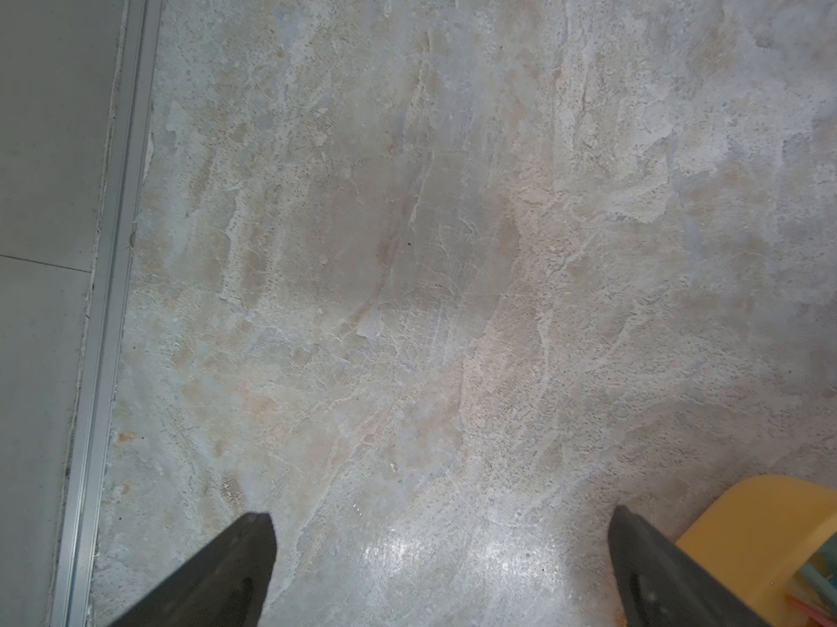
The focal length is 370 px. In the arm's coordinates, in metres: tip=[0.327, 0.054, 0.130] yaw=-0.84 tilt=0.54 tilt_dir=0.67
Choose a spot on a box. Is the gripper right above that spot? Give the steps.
Box: pixel (784, 503)
Going straight down, the gripper lands at: (437, 422)
Offset right in the image ~ 0.164 m
Offset up in the image ~ -0.027 m
Image right, in the arm's axes = (cos(yaw), sin(yaw)) = (cos(-0.84), sin(-0.84)) = (0.667, -0.745)
Image up, in the arm's axes = (-sin(yaw), cos(yaw)) = (0.745, 0.667)
Move = offset right * image right + offset up * image up = 0.164 * (0.667, -0.745) + (-0.027) * (0.745, 0.667) = (0.089, -0.140) m
Goal = tip + move = (0.327, 0.054) + (0.089, -0.140) = (0.416, -0.086) m
Length of the move = sqrt(0.089**2 + (-0.140)**2) = 0.166 m
Lined up (within 0.02 m)? 0.166 >= 0.02, so no
